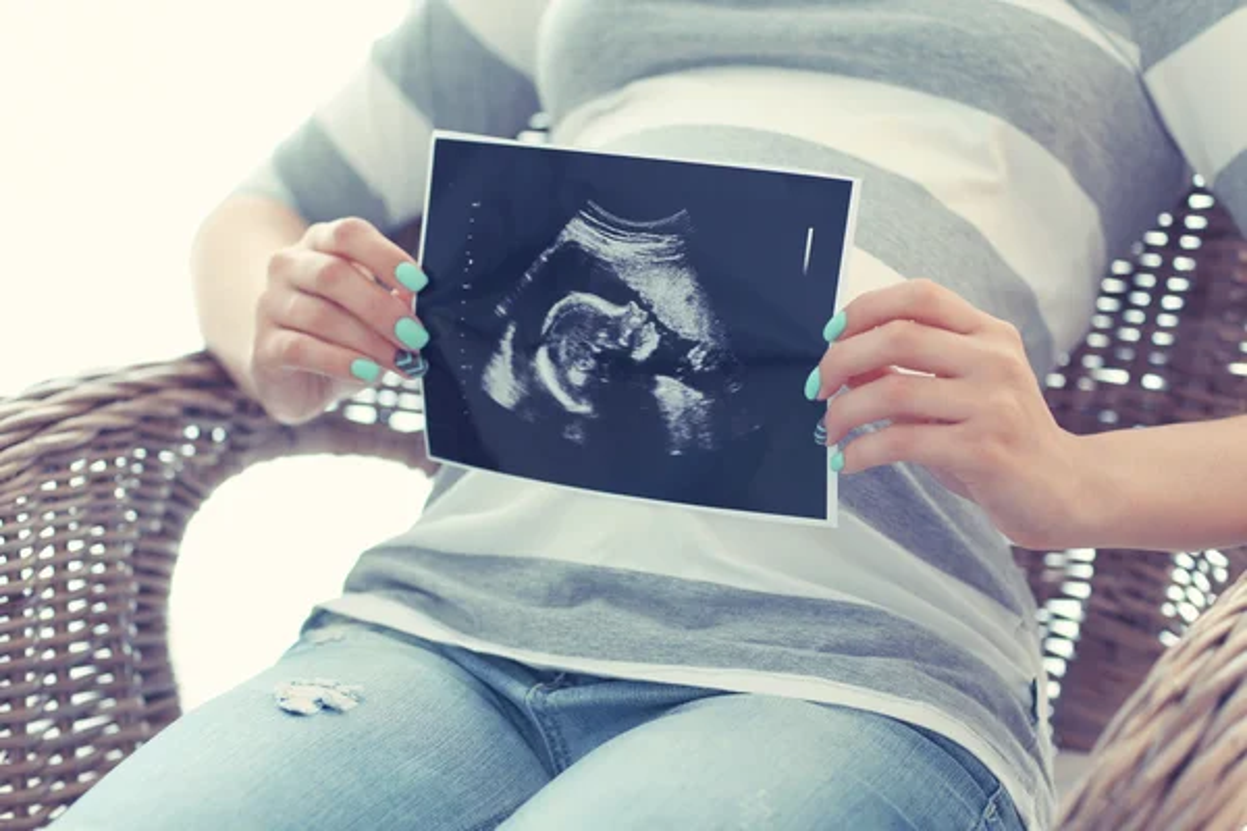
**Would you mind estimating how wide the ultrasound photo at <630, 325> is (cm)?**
~15.3 cm

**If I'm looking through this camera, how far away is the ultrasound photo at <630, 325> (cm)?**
~68.1 cm

